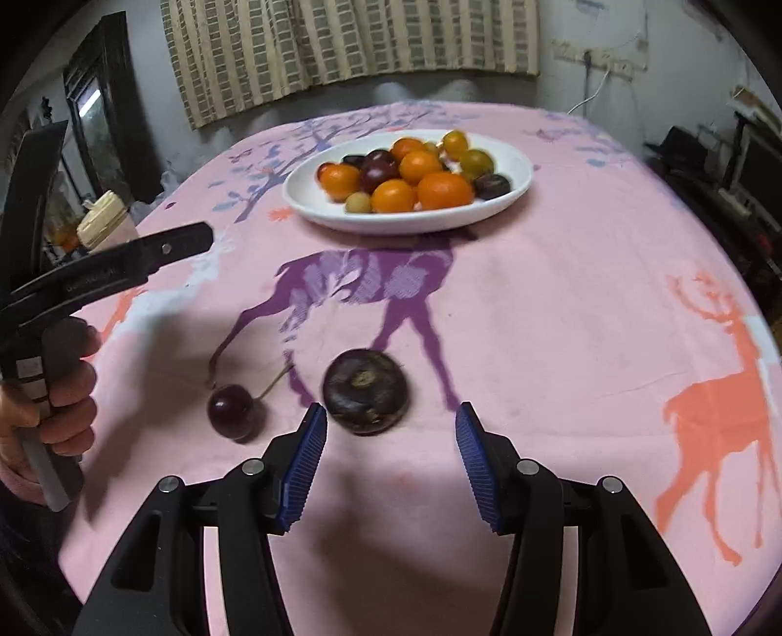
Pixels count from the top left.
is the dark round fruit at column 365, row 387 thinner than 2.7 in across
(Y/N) Y
